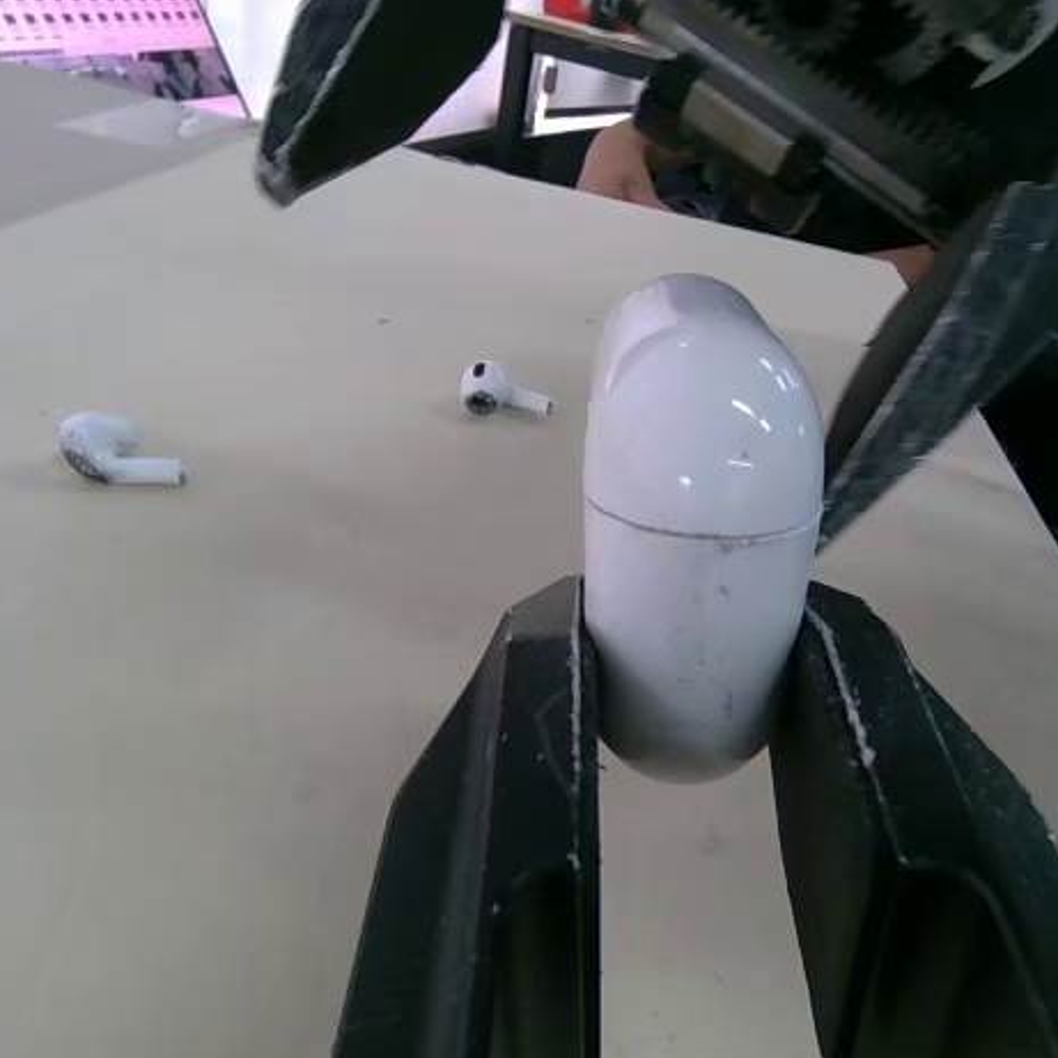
The breadth of the white earbud case is about 0.8 in.
The actual length of the white earbud case is close to 1.9 in.
